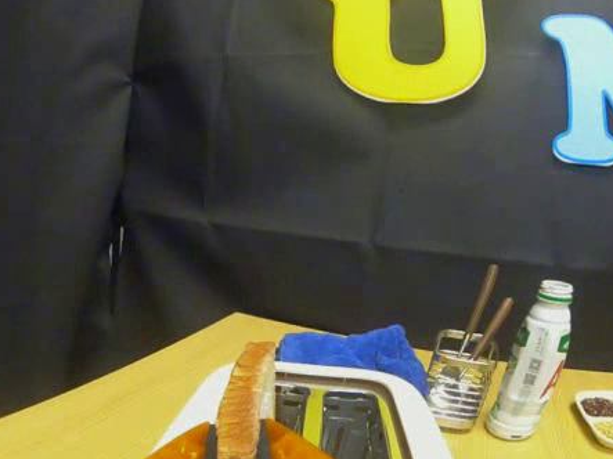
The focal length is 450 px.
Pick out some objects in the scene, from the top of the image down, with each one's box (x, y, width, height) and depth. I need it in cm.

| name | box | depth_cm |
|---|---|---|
| white bottle | [486, 279, 87, 161] | 37.8 |
| blue cloth | [275, 325, 153, 69] | 50.3 |

